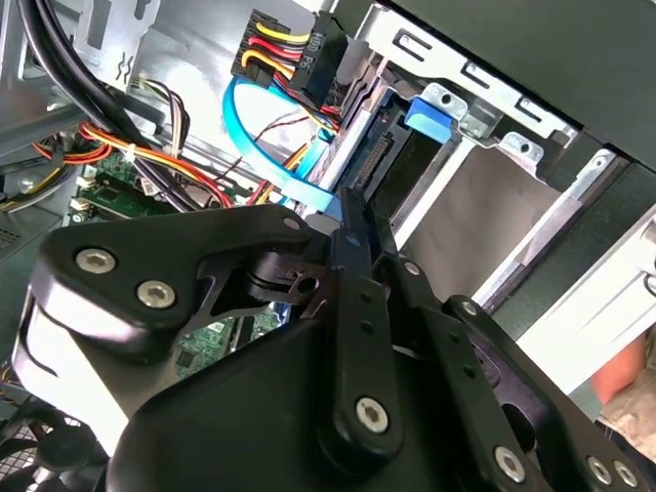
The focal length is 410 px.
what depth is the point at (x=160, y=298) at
7.1 cm.
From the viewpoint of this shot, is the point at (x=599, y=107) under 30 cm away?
Yep.
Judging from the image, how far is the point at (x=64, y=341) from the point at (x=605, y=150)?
16.8 cm.
